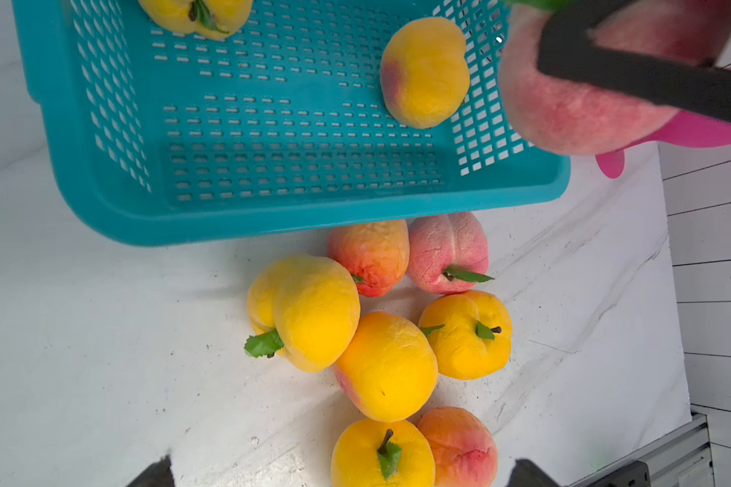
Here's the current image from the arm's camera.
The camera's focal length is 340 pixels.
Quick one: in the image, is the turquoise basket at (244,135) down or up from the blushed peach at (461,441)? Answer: up
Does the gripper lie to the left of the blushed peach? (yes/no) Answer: yes
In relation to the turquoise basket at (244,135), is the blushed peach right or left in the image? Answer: right
